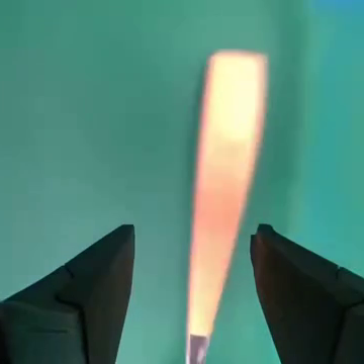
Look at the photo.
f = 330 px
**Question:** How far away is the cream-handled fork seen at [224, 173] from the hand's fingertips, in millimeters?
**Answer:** 30

